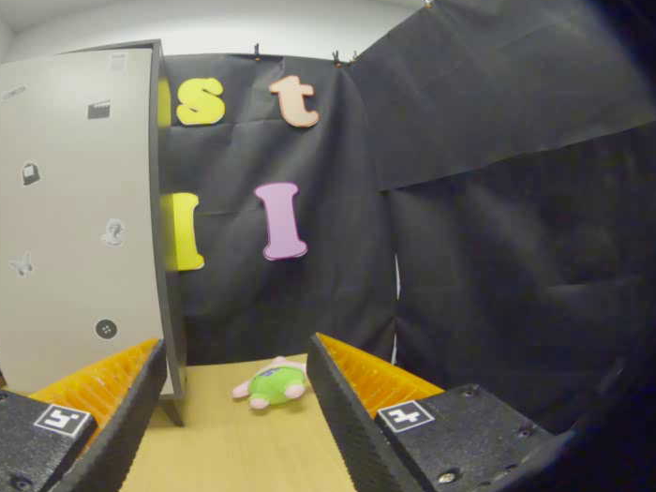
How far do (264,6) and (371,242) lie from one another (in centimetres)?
155.1

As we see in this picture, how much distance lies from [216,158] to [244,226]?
1.075 ft

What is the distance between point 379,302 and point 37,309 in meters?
1.207

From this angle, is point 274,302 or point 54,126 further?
point 274,302

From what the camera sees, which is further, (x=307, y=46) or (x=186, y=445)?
(x=307, y=46)

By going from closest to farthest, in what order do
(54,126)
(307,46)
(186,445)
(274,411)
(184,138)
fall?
(54,126)
(186,445)
(274,411)
(184,138)
(307,46)

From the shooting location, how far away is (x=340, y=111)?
1.229 metres

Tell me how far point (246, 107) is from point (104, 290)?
1030 mm

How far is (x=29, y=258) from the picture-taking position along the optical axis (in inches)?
13.68

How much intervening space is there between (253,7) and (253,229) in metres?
1.430

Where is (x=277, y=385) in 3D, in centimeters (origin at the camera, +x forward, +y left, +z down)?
(68.6, 9.9, 40.2)

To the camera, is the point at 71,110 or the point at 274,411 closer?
the point at 71,110

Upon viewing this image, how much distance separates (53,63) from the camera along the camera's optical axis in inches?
13.11

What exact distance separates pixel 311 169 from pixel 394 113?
434 millimetres

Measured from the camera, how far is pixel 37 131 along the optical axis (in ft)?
1.110

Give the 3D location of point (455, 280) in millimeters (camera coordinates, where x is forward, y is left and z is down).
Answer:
(1018, -471, 142)

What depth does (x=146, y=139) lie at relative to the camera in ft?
1.461

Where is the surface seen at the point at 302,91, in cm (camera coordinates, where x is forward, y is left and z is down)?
(117.3, 6.6, -76.5)

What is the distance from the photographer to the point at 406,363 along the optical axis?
1251 mm

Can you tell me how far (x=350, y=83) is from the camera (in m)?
1.234

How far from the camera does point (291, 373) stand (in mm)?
718

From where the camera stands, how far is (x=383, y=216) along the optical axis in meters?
1.268

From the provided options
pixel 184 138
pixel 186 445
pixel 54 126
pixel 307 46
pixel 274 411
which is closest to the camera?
pixel 54 126
